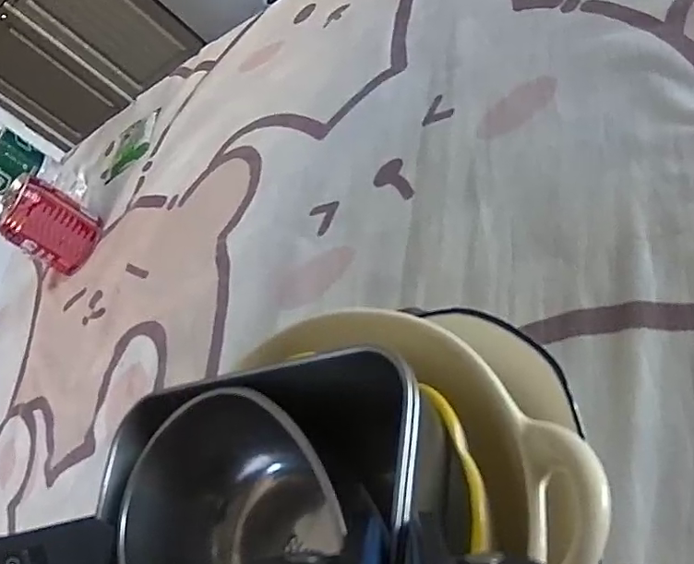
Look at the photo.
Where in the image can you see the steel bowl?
[245, 492]
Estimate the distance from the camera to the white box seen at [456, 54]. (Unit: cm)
No white box in view
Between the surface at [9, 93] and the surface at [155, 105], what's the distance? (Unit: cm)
Roughly 245.1 centimeters
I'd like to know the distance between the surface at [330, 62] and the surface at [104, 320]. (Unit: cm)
Roughly 26.7 centimeters
